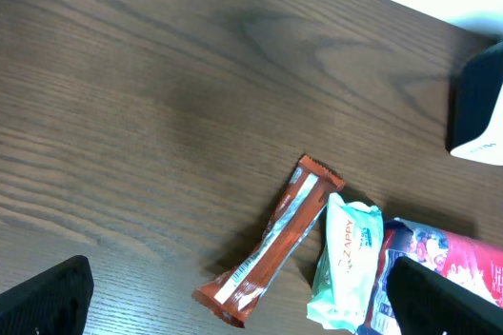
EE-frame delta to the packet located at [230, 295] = 0.7 cm left; 13.7 cm down; 11.0 cm forward
